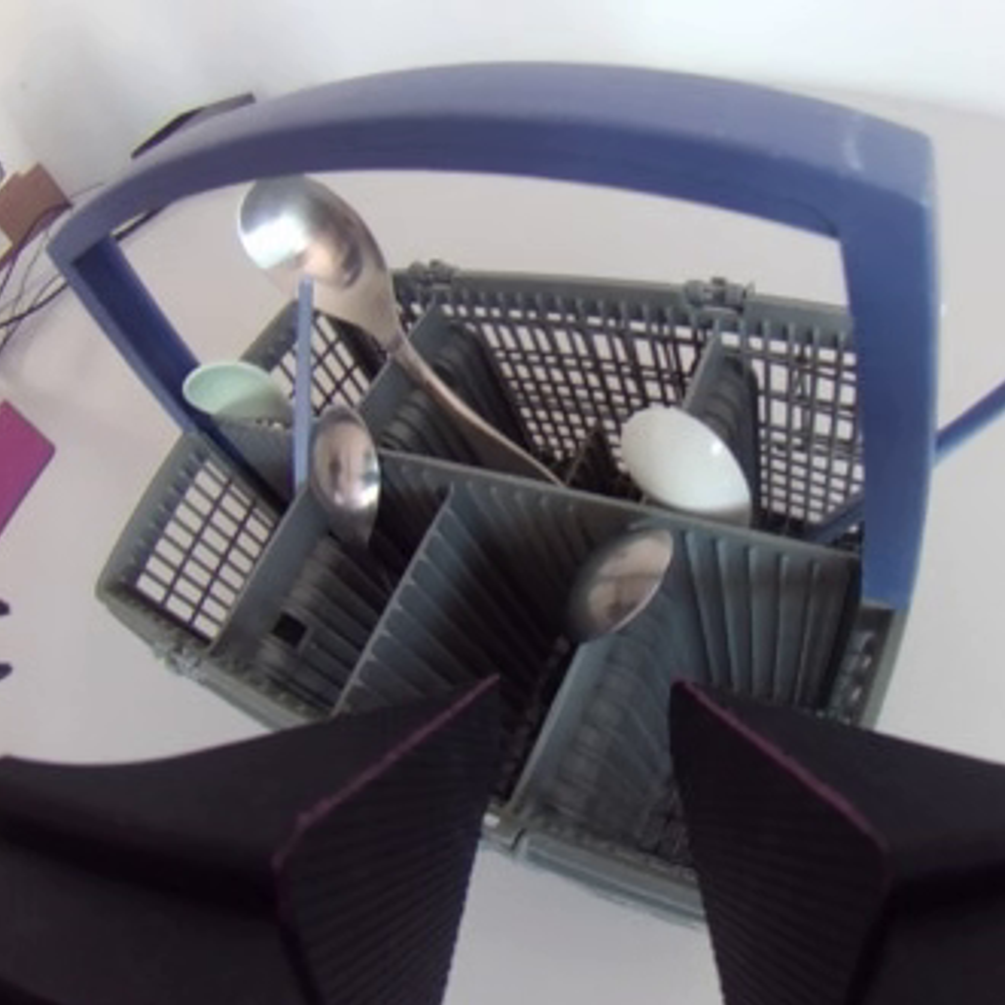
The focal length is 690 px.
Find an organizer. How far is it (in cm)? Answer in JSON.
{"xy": [321, 625], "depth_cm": 18.7}
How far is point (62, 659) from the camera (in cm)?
33.1
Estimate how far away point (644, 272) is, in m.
0.38
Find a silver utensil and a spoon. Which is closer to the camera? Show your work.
Silver utensil: at (616, 580), depth ≈ 14.1 cm
Spoon: at (348, 476), depth ≈ 17.9 cm
Depths: 14.1 < 17.9
Closer to the camera: silver utensil
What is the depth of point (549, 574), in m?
0.18
